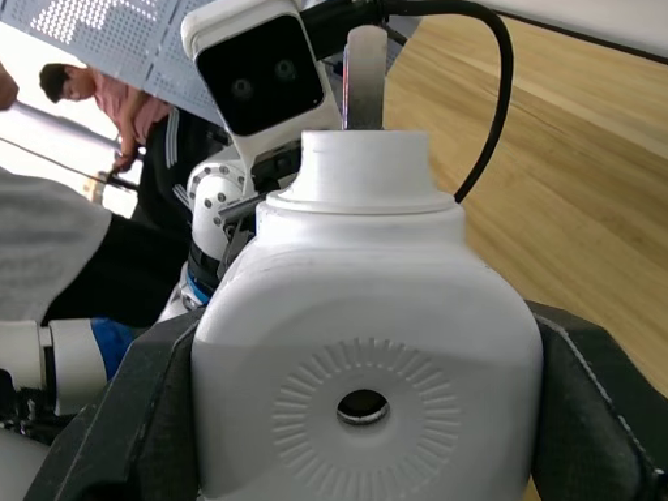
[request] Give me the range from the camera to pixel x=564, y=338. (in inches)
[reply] 3.1 in.
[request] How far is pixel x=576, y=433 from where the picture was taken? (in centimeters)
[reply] 7.1 cm.
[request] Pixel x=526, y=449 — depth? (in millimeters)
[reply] 84 mm.
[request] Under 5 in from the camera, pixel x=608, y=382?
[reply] Yes.
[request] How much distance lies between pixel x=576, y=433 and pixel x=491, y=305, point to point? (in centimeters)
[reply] 2.1 cm.
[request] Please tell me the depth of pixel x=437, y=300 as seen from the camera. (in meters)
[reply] 0.076 m.
